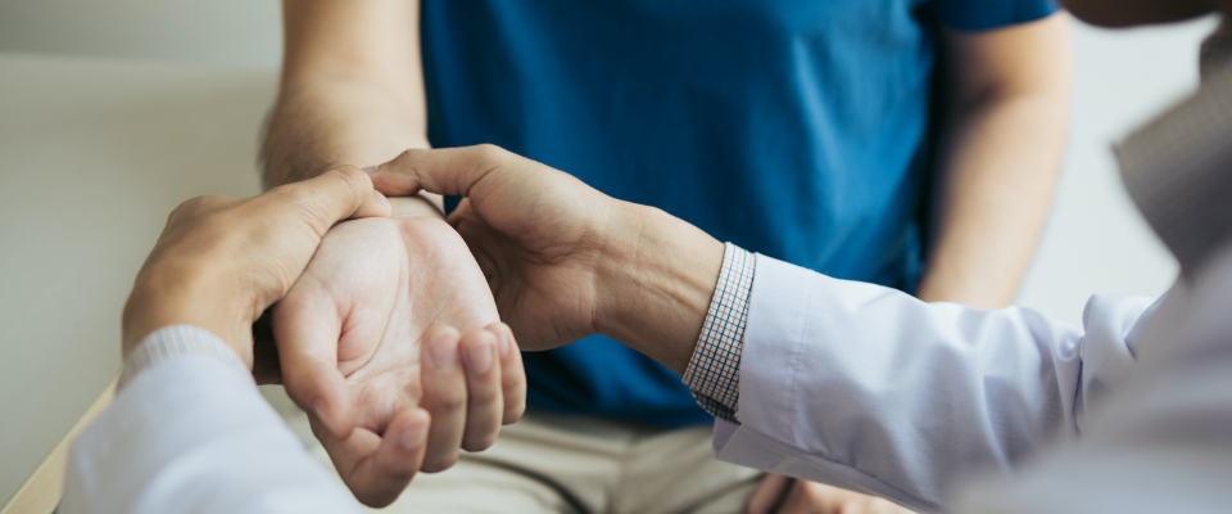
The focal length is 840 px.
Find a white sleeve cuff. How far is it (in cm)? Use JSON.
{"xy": [176, 348], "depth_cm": 43.4}
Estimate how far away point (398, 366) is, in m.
0.56
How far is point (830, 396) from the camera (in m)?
0.65
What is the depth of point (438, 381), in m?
0.49
